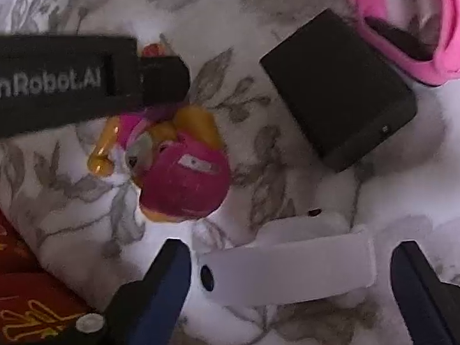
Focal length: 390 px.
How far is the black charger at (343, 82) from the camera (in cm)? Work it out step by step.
True size: about 3.8 cm
Endpoints: (295, 119), (378, 56)
Size in the image = sqrt((378 - 295)^2 + (119 - 56)^2) = 104 px
Distance = focal length * true size / size in the image = 390 * 3.8 / 104 = 14.2 cm
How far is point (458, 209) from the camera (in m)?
0.144
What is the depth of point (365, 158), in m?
0.160
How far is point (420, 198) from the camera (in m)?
0.150
